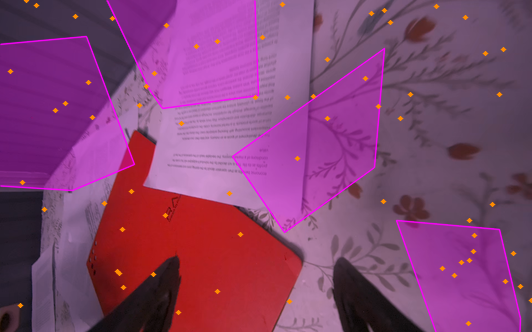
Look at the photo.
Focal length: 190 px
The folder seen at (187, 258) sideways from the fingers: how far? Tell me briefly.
Close to 0.073 metres left.
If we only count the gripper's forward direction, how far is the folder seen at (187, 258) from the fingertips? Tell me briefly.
Around 0.076 metres forward.
